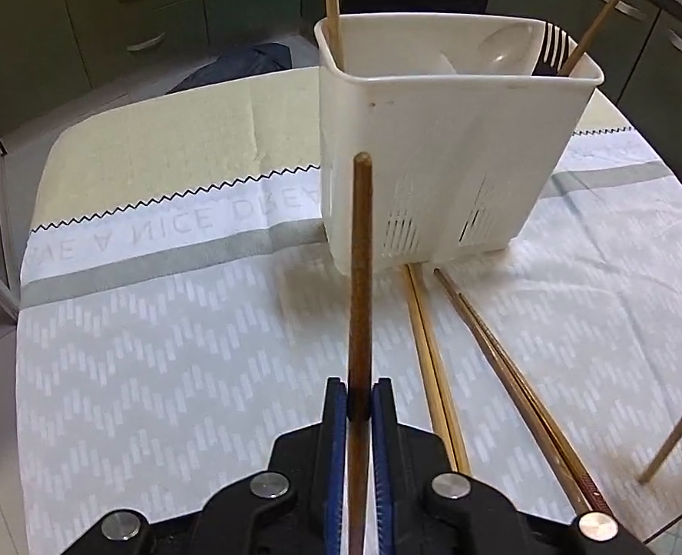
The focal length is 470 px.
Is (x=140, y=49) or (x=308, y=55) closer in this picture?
(x=140, y=49)

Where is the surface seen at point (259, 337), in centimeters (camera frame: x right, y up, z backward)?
(-5.1, -3.7, -28.9)

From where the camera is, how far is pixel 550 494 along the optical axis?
0.239 metres

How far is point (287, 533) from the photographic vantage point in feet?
0.236

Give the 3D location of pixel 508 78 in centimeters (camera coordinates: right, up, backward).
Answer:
(7.5, 9.0, -19.1)

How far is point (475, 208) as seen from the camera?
0.277 m

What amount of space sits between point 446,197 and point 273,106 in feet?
0.729

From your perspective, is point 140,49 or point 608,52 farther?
point 140,49

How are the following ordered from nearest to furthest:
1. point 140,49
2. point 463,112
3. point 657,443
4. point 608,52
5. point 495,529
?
point 495,529, point 463,112, point 657,443, point 608,52, point 140,49

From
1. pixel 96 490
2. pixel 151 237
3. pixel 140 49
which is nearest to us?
pixel 96 490

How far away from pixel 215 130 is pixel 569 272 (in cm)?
31.5

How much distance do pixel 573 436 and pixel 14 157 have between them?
180.4 cm

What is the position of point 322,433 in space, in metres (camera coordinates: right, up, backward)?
(-0.004, -0.033, -0.096)

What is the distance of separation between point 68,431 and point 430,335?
0.237 meters

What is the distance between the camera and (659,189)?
1.259 feet

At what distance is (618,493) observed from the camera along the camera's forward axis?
9.32 inches

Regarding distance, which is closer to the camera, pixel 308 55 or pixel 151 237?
pixel 151 237

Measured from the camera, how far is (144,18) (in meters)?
1.343

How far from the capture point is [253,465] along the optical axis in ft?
0.809

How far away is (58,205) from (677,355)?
19.99 inches

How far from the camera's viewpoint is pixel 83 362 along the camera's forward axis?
0.273m

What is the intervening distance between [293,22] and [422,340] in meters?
1.813

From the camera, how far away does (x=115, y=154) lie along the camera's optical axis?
37.5 cm
